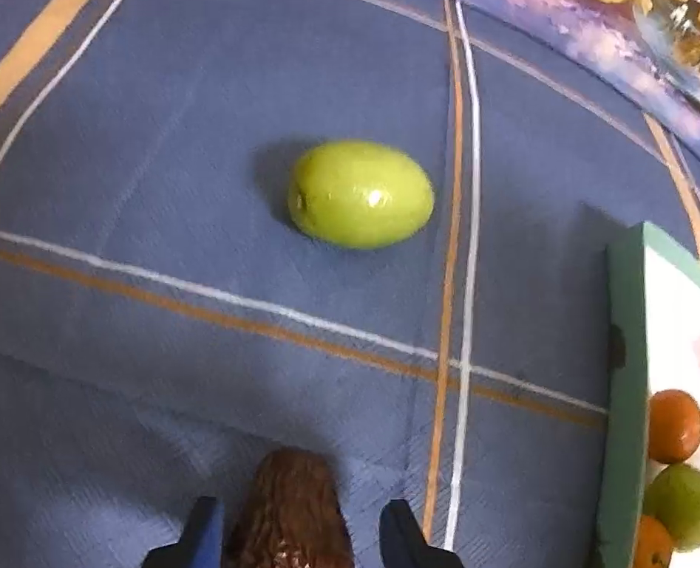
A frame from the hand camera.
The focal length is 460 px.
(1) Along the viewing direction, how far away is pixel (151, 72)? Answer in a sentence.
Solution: Measured from the camera, pixel (151, 72) is 17.9 cm away.
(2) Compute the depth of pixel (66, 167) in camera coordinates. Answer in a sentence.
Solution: The distance from the camera to pixel (66, 167) is 14.9 cm.
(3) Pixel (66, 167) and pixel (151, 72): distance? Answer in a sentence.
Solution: A straight line from pixel (66, 167) to pixel (151, 72) would be 6.3 cm long.
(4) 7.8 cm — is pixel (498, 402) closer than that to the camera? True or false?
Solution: false
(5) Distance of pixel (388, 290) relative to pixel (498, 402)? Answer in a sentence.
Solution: The 3D distance between pixel (498, 402) and pixel (388, 290) comes to 5.9 cm.
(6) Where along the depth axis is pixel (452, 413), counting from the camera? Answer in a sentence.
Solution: The depth of pixel (452, 413) is 15.4 cm.
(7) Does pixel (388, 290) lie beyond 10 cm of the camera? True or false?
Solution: true
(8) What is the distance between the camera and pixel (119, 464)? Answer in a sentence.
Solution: The scene depth at pixel (119, 464) is 11.4 cm.
